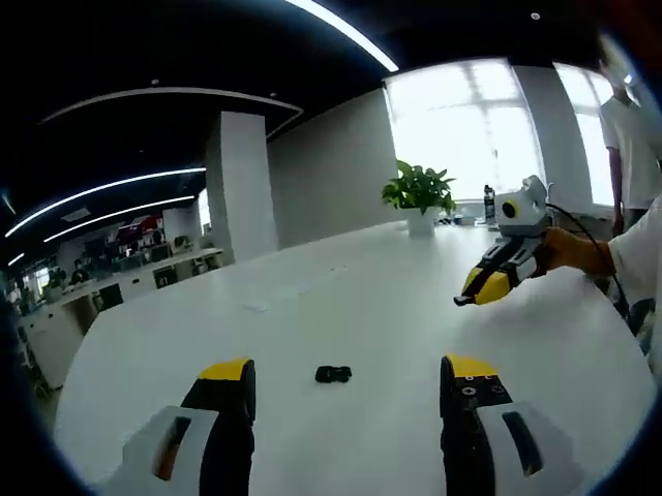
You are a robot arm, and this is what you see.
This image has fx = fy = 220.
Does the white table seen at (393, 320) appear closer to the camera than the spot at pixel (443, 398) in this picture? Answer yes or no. No.
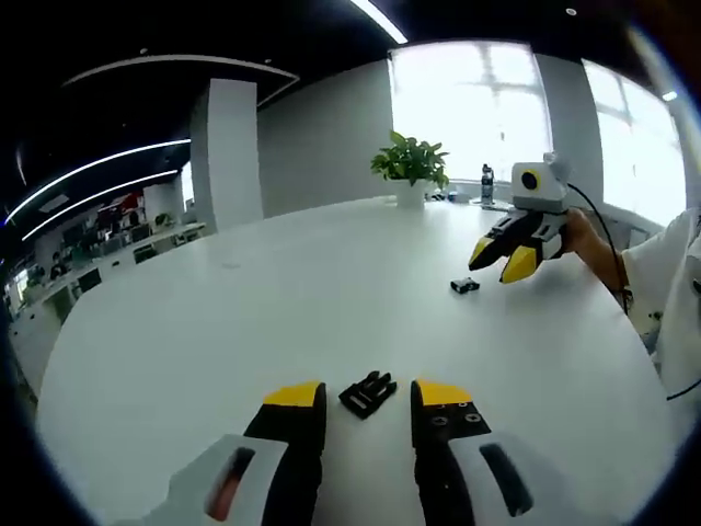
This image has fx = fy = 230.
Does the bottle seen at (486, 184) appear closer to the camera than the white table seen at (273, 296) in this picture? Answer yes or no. No.
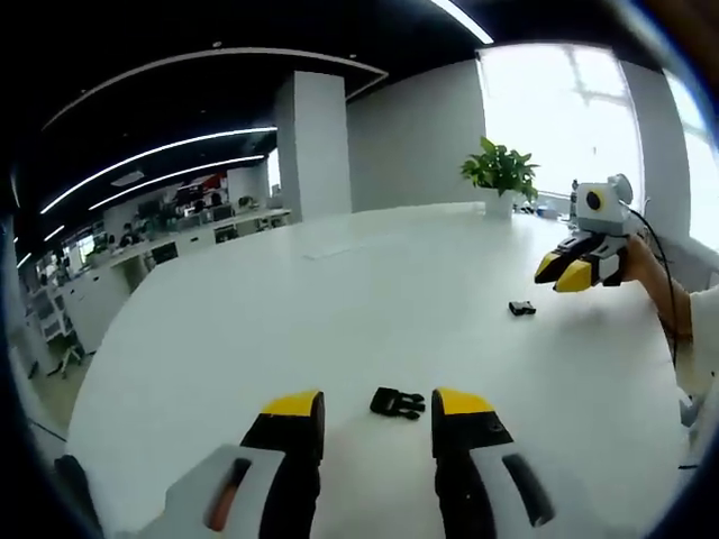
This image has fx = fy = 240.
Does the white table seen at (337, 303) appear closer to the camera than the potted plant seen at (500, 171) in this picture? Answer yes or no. Yes.
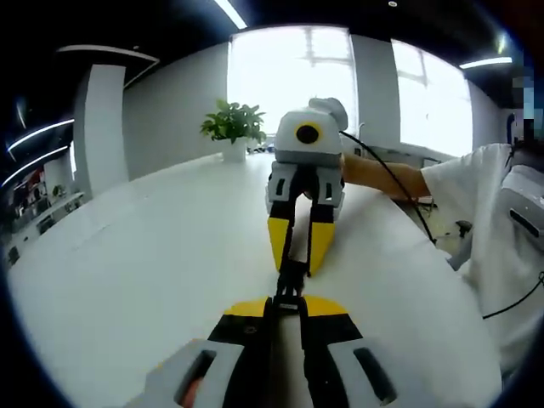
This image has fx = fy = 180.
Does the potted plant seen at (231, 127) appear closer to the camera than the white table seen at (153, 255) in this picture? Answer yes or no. No.
